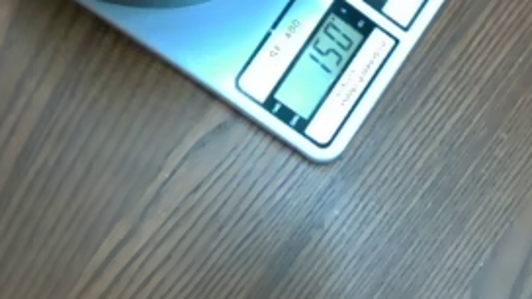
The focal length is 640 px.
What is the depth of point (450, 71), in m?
0.34
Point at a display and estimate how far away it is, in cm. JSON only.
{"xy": [331, 49], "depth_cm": 31.4}
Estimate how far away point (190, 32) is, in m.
0.30
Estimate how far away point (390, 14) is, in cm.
32.0
